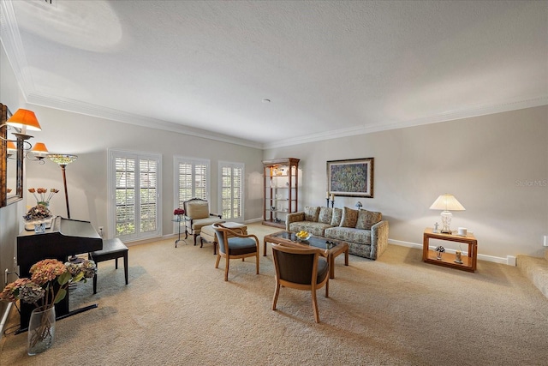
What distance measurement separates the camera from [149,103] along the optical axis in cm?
394

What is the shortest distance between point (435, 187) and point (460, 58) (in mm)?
2756

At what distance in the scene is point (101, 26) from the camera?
2.01 m

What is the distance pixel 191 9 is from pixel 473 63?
3.21m

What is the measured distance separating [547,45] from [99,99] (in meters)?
6.21

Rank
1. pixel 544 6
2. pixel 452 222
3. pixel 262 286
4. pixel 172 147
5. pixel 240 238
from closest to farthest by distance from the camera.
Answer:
pixel 544 6
pixel 262 286
pixel 240 238
pixel 452 222
pixel 172 147

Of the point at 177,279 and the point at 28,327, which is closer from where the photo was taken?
the point at 28,327

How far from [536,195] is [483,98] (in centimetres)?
183

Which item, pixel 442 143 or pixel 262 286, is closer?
pixel 262 286

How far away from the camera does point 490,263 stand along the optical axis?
3.79 meters

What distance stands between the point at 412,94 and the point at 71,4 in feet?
14.2

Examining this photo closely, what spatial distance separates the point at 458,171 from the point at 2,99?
21.9 feet

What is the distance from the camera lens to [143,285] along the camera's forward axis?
288 centimetres

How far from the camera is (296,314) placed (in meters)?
2.31

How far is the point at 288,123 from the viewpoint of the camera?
5.13 m

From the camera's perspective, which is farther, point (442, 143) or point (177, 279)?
point (442, 143)

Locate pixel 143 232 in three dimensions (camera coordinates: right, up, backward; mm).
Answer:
(-3003, -1142, -4844)

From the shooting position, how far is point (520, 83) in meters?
3.04

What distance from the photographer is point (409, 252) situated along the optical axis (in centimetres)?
435

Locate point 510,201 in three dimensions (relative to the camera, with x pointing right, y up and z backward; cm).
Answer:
(416, -32, -370)

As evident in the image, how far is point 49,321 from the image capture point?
1.84 m

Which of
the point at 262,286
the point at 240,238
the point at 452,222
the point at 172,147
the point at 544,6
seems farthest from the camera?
the point at 172,147

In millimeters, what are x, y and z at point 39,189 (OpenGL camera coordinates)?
(-3345, -98, -3008)
